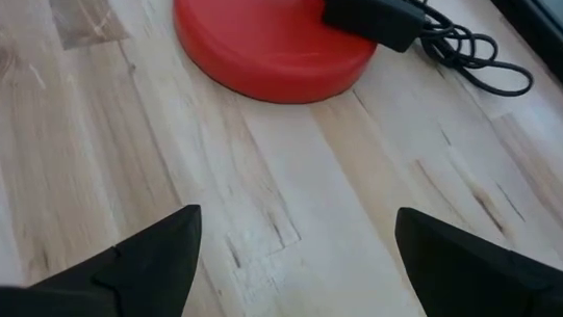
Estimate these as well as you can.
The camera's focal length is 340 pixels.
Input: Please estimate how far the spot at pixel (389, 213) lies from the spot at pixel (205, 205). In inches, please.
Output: 4.3 inches
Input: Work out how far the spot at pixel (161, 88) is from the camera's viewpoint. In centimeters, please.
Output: 20.7 centimeters
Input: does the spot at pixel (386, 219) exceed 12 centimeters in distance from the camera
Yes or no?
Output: yes
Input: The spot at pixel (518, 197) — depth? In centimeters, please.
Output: 23.2 centimeters
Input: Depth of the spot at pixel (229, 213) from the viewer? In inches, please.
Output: 7.2 inches
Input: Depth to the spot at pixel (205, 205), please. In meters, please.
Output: 0.183 meters
